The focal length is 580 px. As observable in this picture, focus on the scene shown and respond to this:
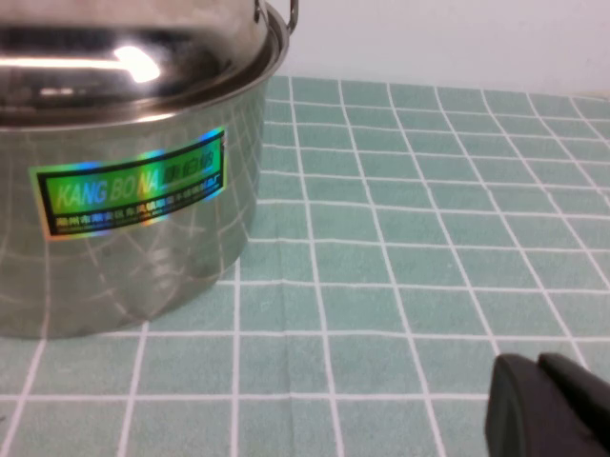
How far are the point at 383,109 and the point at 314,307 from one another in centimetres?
27.5

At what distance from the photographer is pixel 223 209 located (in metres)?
0.313

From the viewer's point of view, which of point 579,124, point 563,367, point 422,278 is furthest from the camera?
point 579,124

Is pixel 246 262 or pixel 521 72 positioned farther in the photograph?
pixel 521 72

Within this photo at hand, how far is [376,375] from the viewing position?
313mm

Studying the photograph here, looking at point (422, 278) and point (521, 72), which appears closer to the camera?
point (422, 278)

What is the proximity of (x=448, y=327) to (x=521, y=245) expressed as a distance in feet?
0.371

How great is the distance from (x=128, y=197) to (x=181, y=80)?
5.7cm

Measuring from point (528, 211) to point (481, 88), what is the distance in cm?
22.2

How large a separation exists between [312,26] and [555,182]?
10.53 inches

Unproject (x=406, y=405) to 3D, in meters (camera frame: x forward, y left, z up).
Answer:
(0.301, -0.054, -0.085)

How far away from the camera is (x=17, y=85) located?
20.8 centimetres

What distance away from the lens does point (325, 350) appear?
321mm

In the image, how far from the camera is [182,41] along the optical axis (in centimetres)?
23.6

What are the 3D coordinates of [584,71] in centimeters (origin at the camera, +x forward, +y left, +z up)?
(62.7, -30.3, 18.2)

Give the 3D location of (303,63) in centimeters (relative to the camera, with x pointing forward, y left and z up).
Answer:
(58.5, 0.0, 18.0)

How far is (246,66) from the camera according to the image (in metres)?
0.265

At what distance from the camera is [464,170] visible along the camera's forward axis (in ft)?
1.604

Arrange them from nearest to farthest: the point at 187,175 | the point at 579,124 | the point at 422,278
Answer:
the point at 187,175, the point at 422,278, the point at 579,124

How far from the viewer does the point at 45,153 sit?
221mm

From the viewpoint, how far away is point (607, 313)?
1.240 feet

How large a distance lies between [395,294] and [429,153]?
18.5 centimetres
